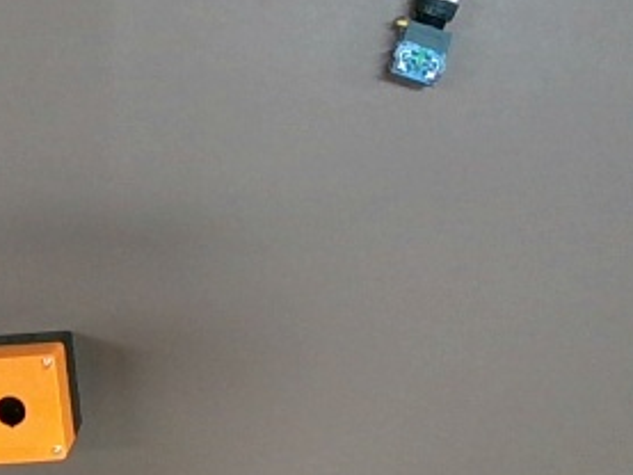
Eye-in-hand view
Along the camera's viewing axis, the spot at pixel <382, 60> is 64.2 centimeters out.
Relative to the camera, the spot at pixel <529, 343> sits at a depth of 68.8 centimeters.
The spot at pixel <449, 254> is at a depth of 67.1 centimeters.
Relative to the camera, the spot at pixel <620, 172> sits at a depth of 67.0 centimeters.
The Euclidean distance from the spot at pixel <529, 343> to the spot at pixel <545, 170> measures 13.2 centimeters.
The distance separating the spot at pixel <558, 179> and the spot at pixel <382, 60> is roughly 15.7 centimeters.
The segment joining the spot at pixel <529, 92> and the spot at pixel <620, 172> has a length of 9.1 centimeters.
